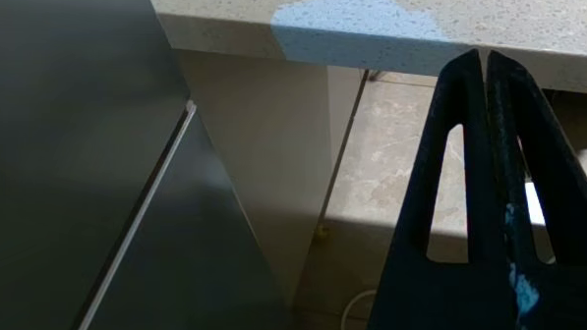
Tell me the distance from the viewpoint to the surface at x=318, y=275. (in cm) Answer: ~128.8 cm
Compute the norm of the vector from the surface at x=3, y=114 to the surface at x=318, y=275. (in cm) Answer: ~98.2 cm
How much distance separates the camera from the surface at x=35, y=11? (in cm) Answer: ~36.5 cm
From this vantage point, how far off is the surface at x=121, y=88? (in cm) Answer: ~44.9 cm
How far does the surface at x=332, y=233 lie from the point of view of this shot? (in cm) Answer: ~133.8 cm
How distant is the surface at x=52, y=111 from the surface at x=111, y=143? (in cm) Answer: ~6.3 cm
Which is closer: the surface at x=3, y=114, the surface at x=111, y=143? Answer: the surface at x=3, y=114
Given 60 cm, is the surface at x=52, y=111 nearer the camera than that? Answer: yes
